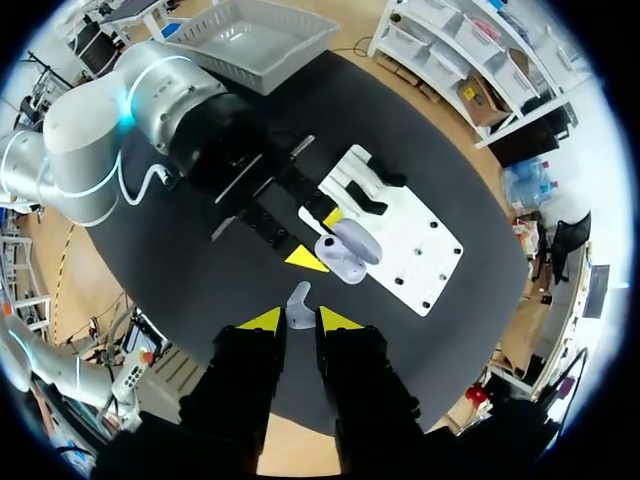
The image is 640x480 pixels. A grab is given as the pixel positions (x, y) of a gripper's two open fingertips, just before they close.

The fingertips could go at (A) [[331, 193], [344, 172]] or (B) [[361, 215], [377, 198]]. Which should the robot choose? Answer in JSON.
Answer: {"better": "B", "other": "slips"}

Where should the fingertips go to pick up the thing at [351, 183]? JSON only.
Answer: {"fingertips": [[353, 210], [368, 190]]}

